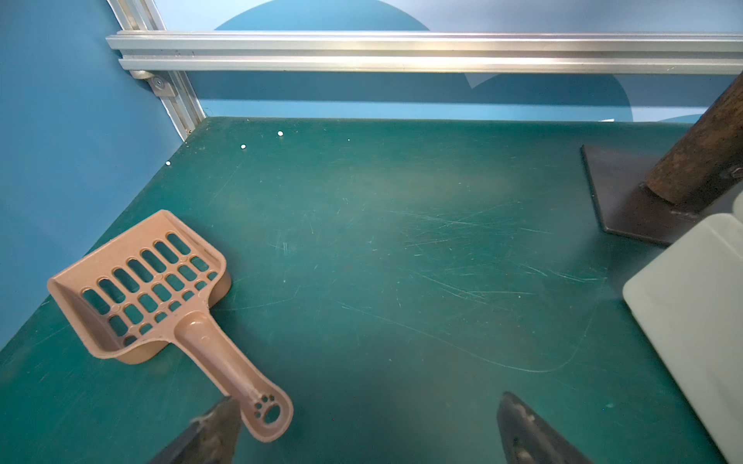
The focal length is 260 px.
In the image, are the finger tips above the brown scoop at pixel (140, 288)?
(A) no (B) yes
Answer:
A
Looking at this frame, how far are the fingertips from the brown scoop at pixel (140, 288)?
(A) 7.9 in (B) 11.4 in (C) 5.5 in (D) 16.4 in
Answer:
A
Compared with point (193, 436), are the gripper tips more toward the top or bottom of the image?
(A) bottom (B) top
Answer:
B
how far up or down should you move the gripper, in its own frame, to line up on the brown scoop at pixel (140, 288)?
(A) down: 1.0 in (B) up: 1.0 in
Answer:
A
